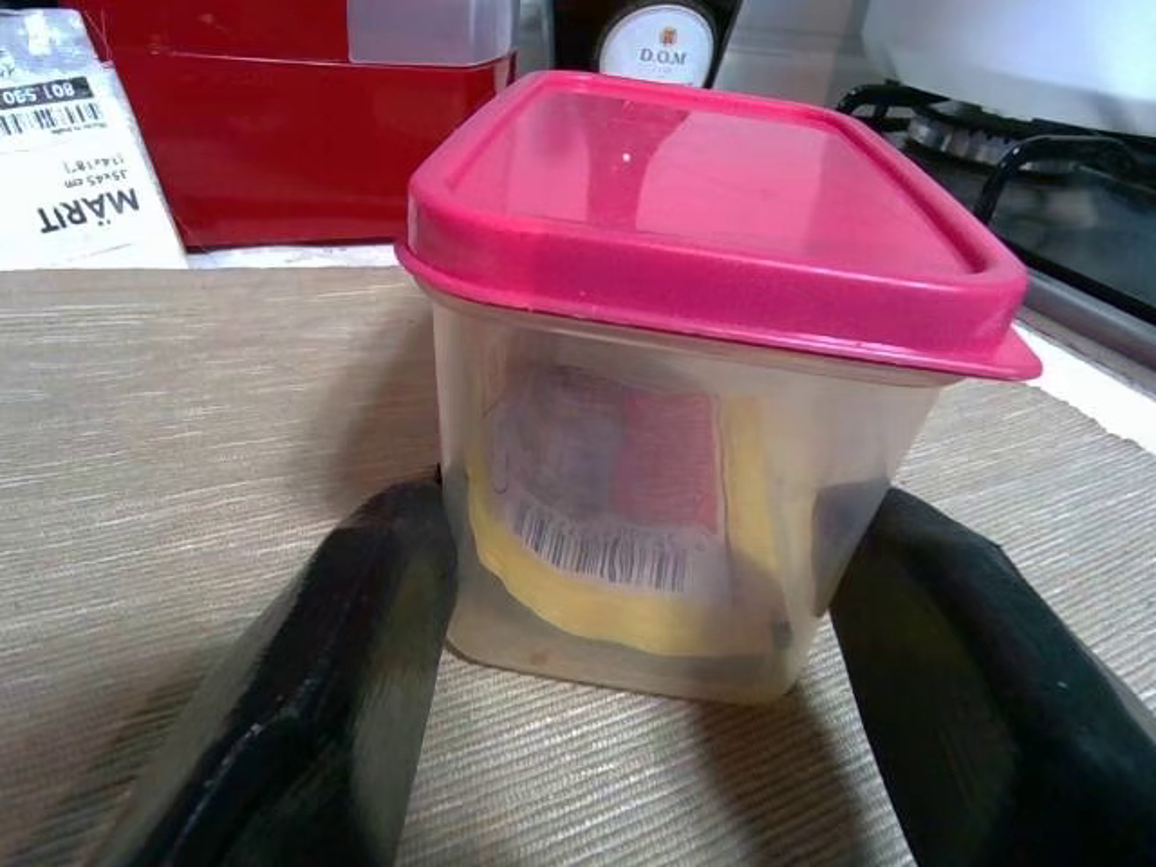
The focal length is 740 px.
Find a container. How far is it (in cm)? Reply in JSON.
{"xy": [712, 306], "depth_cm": 6.7}
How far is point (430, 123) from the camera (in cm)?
22.0
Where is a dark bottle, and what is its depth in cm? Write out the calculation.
Position in the image: (672, 44)
Edges: (553, 43), (725, 43)
Apparent span = 725 - 553 = 172 px
Actual span ≈ 8.5 cm
Depth = focal length × actual span / apparent span = 740 × 8.5 / 172 = 36.6 cm
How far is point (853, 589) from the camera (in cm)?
9.2
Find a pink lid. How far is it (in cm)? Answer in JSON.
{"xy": [672, 253], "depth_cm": 6.4}
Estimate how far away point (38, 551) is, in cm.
11.2
